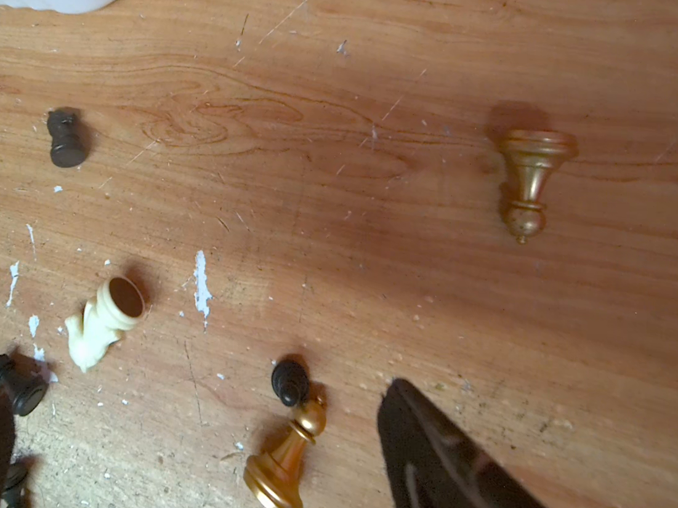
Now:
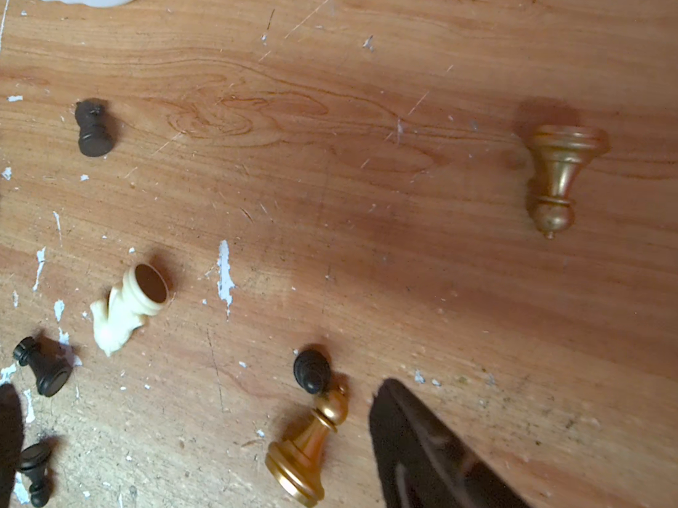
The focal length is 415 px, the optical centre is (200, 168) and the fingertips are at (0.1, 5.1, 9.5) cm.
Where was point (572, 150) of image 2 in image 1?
[543, 155]
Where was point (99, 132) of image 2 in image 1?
[72, 142]
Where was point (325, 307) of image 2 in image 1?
[302, 316]
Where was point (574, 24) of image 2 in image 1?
[543, 27]
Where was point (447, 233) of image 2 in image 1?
[422, 239]
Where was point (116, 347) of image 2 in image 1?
[92, 362]
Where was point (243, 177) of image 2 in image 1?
[219, 186]
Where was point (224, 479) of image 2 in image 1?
[204, 494]
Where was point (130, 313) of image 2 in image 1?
[105, 328]
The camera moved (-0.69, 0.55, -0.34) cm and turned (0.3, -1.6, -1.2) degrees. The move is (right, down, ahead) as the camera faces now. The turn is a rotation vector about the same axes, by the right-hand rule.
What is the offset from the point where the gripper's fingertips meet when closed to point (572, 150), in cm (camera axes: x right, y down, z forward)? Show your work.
In image 1: (543, 155)
Lens distortion: small
With the camera's turn undone = (543, 155) rotated by (-0.3, 1.6, 1.2) degrees = (563, 164)
Parallax in y = 164 - 150 = 14 px
Pixels from centre = 164 - 168 = -4 px
Depth = (focal length * move down - pixels from centre * move ahead) / parallax = (415 * 0.55 - (-4) * (-0.34)) / 14 = (228.25 - 1.36) / 14 = 226.89 / 14 = 16.2 cm
Right of the camera = (x - centre x) * depth / focal length = (572 - 200) * 16.2 / 415 = 14.5 cm
Down from the camera = (y - centre y) * depth / focal length = (150 - 168) * 16.2 / 415 = -0.7 cm
Offset = (right, down, depth) - fingertips = (14.5, -0.7, 16.2) - (0.1, 5.1, 9.5) = (14.4, -5.8, 6.7) cm
Would closing now pinch that exact spot? no
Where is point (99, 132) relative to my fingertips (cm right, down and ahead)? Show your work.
In image 1: (72, 142)
Lens distortion: small
With the camera's turn undone = (72, 142) rotated by (-0.3, 1.6, 1.2) degrees = (85, 142)
Parallax in x = 85 - 99 = -14 px
Pixels from centre = 85 - 200 = -115 px
Depth = (focal length * move right - pixels from centre * move ahead) / parallax = (415 * (-0.69) - (-115) * (-0.34)) / (-14) = (-286.35 - 39.1) / (-14) = -325.45 / (-14) = 23.2 cm
Right of the camera = (x - centre x) * depth / focal length = (99 - 200) * 23.2 / 415 = -5.6 cm
Down from the camera = (y - centre y) * depth / focal length = (132 - 168) * 23.2 / 415 = -2.0 cm
Offset = (right, down, depth) - fingertips = (-5.6, -2.0, 23.2) - (0.1, 5.1, 9.5) = (-5.7, -7.1, 13.7) cm
Would closing now pinch that exact spot? no
